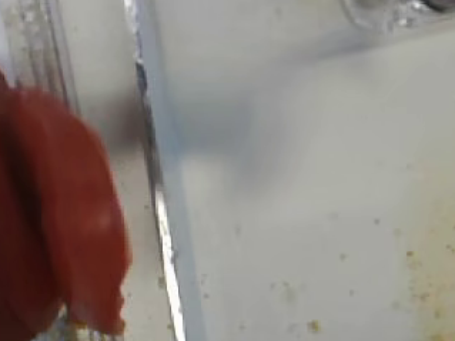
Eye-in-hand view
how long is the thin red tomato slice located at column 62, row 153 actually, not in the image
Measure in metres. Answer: Probably 0.058 metres.
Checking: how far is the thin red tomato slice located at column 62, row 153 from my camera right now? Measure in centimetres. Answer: It's 14.7 centimetres away.
